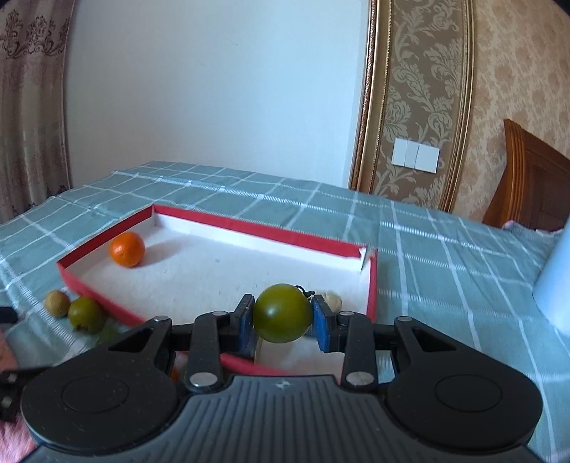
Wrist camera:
<question>Could you work out the distance between pixel 394,188 and pixel 125,143, in inches?</question>
<answer>40 in.</answer>
<question>Tell me how far into the scene pixel 190,67 sits, measured from the camera. I need it in inches.</question>
<answer>30 in.</answer>
<question>Is pixel 361,251 more remote from the camera than pixel 125,143? Return a boolean.</question>
<answer>False</answer>
<question>Camera-to-pixel 340,169 range, in inches?</question>
<answer>35 in.</answer>
